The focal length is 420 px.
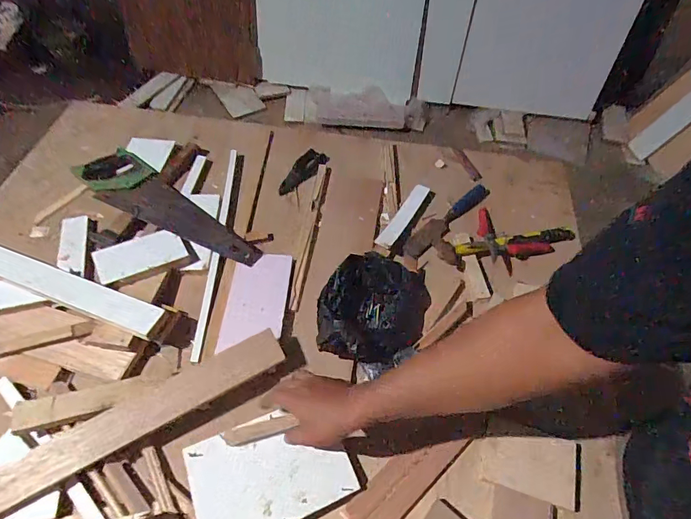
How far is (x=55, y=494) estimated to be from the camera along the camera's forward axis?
56.3 centimetres

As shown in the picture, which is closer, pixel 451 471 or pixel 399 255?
pixel 451 471

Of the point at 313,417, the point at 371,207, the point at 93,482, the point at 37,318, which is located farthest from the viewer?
the point at 371,207

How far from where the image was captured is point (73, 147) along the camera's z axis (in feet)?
3.137

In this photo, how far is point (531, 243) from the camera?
0.826 metres

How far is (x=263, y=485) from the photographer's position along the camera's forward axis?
22.64 inches

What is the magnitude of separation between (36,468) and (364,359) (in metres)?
0.464

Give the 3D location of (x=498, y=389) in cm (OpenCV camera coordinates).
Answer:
(15.3, 13.0, 42.6)

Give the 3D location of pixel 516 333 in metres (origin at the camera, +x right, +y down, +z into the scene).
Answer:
(0.167, 0.072, 0.414)

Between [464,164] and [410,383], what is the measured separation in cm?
62.8

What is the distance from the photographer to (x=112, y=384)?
24.43 inches

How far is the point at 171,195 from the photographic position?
0.840 m

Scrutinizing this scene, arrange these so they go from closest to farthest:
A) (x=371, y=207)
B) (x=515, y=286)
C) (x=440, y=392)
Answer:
(x=440, y=392) → (x=515, y=286) → (x=371, y=207)

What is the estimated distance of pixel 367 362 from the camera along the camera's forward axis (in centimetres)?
67.9

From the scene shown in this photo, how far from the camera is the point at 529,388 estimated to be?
411 mm

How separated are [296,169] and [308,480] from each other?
59.4cm

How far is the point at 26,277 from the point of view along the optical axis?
2.257 feet

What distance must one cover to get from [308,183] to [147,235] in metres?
0.335

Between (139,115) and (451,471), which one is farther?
(139,115)

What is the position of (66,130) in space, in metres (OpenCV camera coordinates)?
(-0.635, -0.292, 0.966)

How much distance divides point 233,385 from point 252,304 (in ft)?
0.472

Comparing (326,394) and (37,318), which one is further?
(37,318)

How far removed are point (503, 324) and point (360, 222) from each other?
1.607 feet
